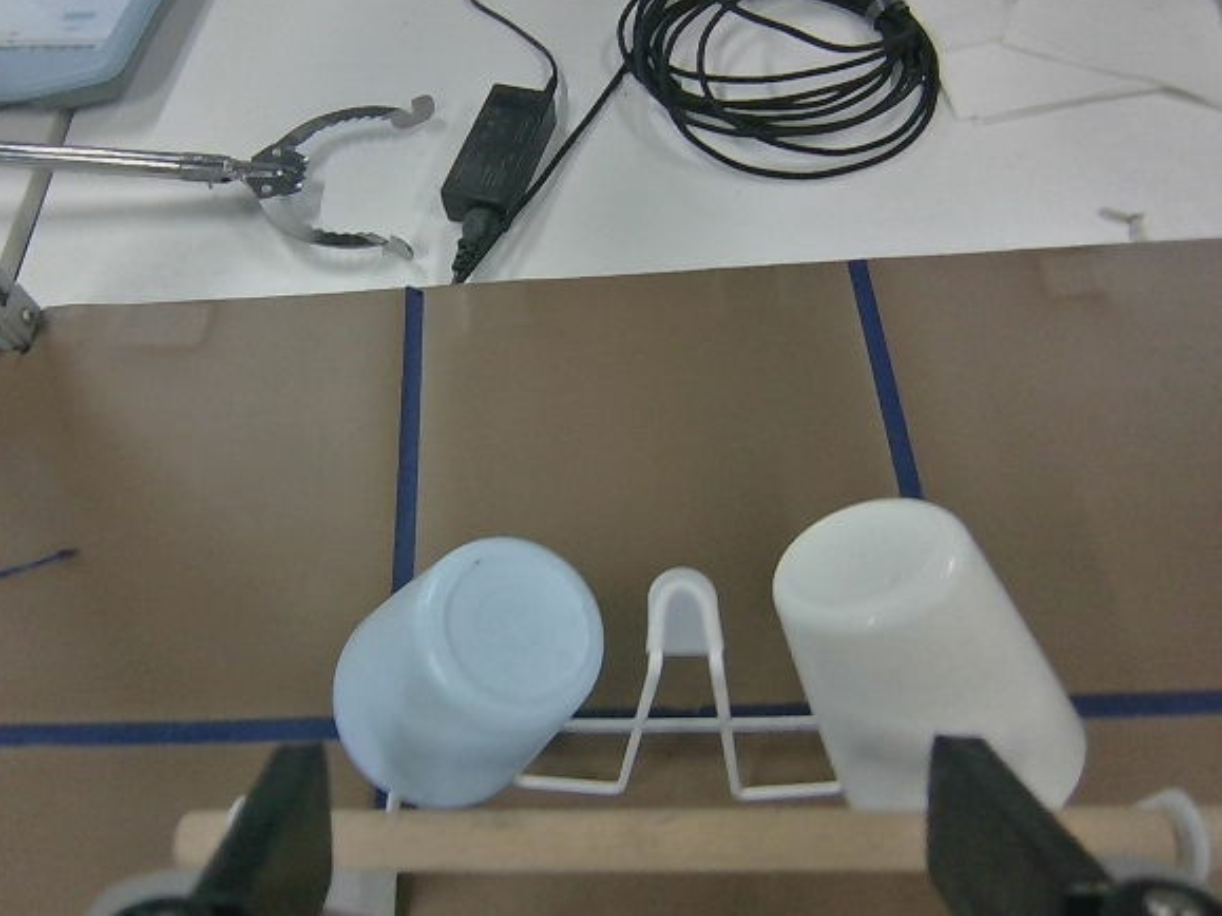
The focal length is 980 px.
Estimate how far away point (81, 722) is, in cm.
45.0
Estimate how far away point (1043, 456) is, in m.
0.45
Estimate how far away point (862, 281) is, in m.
0.49
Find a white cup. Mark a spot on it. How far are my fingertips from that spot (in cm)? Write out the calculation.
Where the fingertips would meet: at (623, 762), depth ~ 16.0 cm
White cup: at (459, 678), depth ~ 29.7 cm
Ahead = object depth - fingertip depth = 29.7 - 16.0 = 13.7 cm
Right of the fingertips ~ -4.0 cm
Down from the fingertips ~ 2.4 cm
Distance = sqrt(ahead**2 + right**2 + down**2) = sqrt(13.7**2 + (-4.0)**2 + 2.4**2) = 14.5 cm
